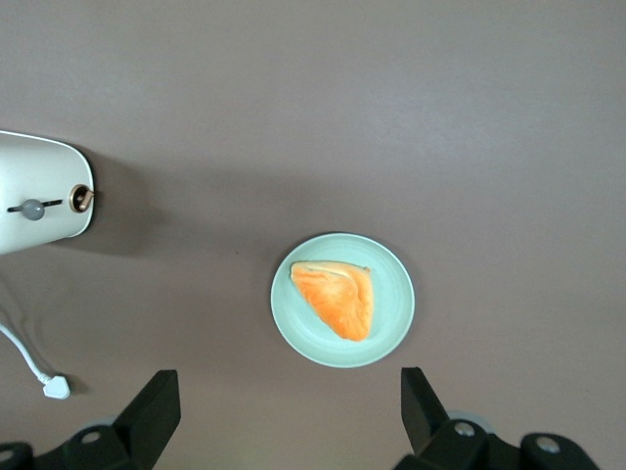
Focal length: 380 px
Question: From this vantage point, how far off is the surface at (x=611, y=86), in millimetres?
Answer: approximately 456 millimetres

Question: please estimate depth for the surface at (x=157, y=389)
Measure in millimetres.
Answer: approximately 121 millimetres

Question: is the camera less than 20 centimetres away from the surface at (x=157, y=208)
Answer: no

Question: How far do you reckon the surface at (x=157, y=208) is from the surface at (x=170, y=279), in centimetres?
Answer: approximately 10.9 centimetres

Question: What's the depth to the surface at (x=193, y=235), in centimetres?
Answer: approximately 54.7 centimetres

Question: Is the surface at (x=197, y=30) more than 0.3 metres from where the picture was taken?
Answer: yes

